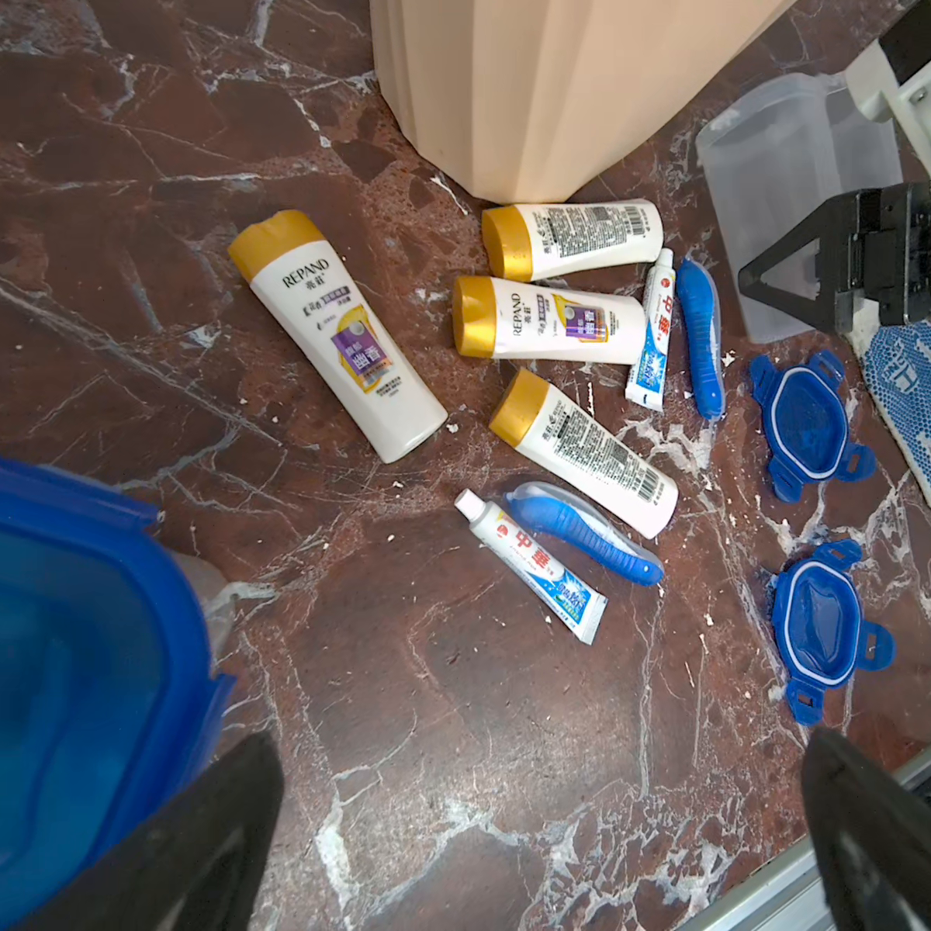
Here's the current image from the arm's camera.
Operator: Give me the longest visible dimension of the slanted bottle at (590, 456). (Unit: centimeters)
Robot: 11.9cm or so.
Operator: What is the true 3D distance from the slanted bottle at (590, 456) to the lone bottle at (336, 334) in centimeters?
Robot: It comes to 14.3cm.
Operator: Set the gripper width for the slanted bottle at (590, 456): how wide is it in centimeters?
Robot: Around 3.6cm across.
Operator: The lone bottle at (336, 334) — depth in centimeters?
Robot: I'd estimate 24.4cm.
